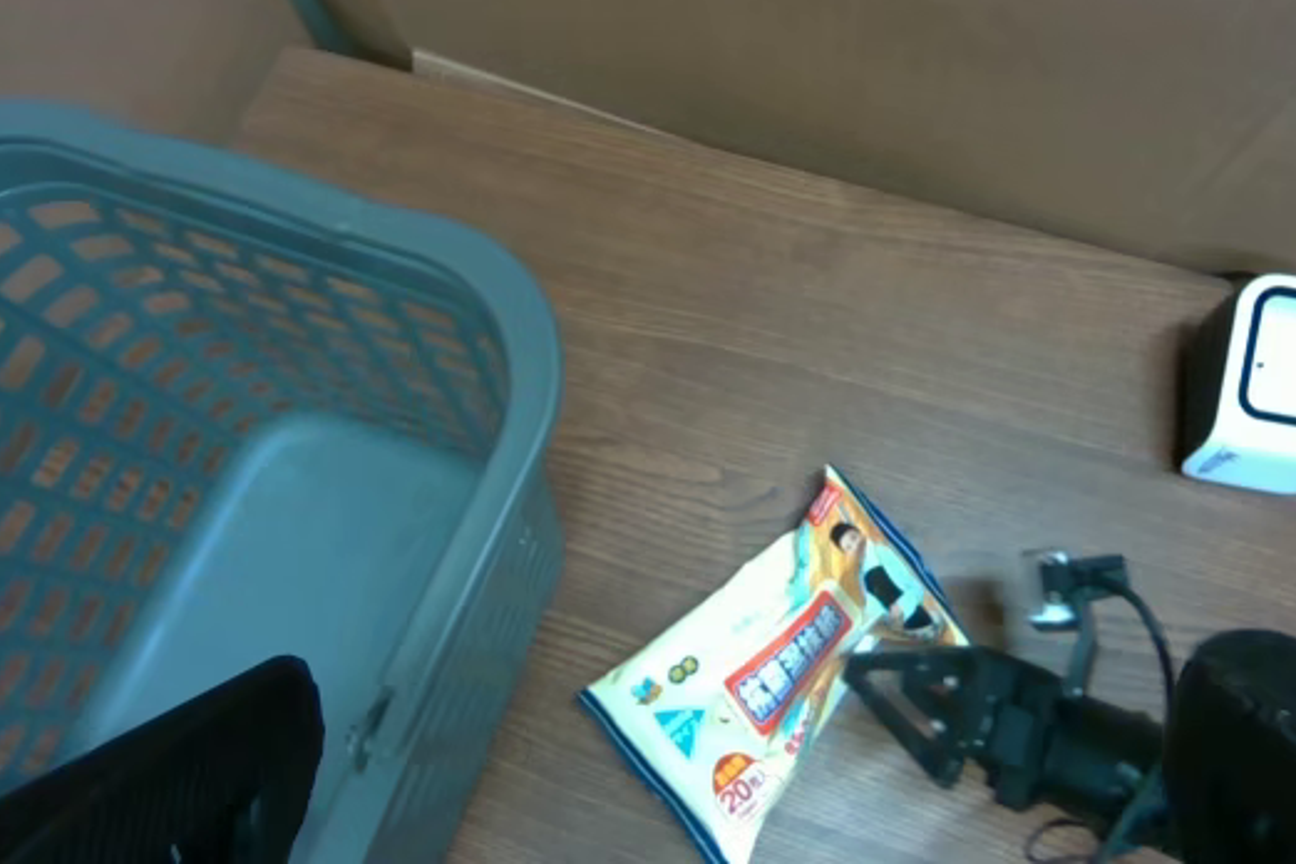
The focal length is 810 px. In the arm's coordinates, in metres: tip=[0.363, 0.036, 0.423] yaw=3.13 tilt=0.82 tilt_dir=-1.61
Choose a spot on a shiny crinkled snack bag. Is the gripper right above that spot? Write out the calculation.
Shiny crinkled snack bag: pixel (711, 706)
Spot straight below the gripper: (703, 721)
Gap right in the picture ≈ 0.005 m
Gap up in the picture ≈ 0.008 m
Picture right, in the arm's axes = (cos(yaw), sin(yaw)) = (cos(3.13), sin(3.13)) = (-1.000, 0.012)
Picture up, in the arm's axes = (-sin(yaw), cos(yaw)) = (-0.012, -1.000)
Move = gap right * picture right + gap up * picture up = 0.005 * (-1.000, 0.012) + 0.008 * (-0.012, -1.000) = (-0.005, -0.008) m
New position = tip + move = (0.363, 0.036) + (-0.005, -0.008) = (0.358, 0.028) m
Distance to move = sqrt((-0.005)^2 + (-0.008)^2) = 0.009 m
Lined up (within 0.02 m)? 0.009 < 0.02, so yes
